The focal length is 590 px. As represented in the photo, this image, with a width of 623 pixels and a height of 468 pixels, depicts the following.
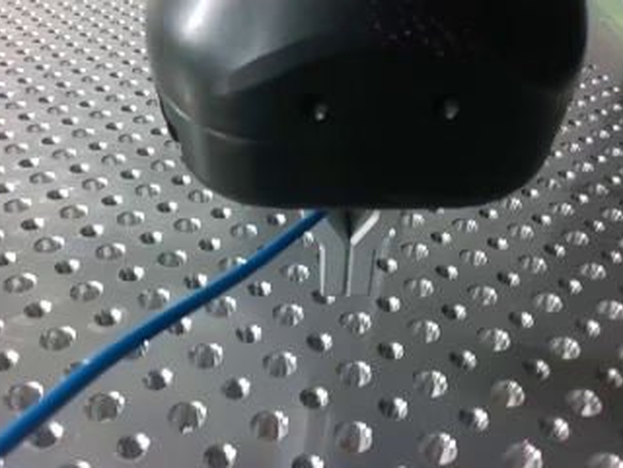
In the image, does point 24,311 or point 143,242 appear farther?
point 143,242

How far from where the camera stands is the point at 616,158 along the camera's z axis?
0.280m

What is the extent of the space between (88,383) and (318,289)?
72 mm

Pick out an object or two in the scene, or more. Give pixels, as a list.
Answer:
- blue cable (127, 340)

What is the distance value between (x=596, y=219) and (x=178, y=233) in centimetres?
16.0

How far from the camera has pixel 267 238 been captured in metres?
0.204

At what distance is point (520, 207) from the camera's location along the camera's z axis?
235 millimetres

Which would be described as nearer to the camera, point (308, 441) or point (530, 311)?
point (308, 441)

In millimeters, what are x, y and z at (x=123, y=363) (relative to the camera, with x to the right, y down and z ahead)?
(-49, 34, 152)

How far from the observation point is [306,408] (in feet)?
0.477

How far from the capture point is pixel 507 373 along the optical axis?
6.35 inches

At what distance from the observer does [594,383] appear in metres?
0.161

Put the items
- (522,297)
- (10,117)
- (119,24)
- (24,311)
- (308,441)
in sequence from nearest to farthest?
(308,441) → (24,311) → (522,297) → (10,117) → (119,24)

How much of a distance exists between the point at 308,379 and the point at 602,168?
18.8 centimetres

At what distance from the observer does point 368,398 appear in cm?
15.0

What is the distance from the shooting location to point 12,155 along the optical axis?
23.7 cm

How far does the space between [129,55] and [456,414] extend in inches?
11.08

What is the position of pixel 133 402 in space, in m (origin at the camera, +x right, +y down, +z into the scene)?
(-0.043, 0.041, 0.143)
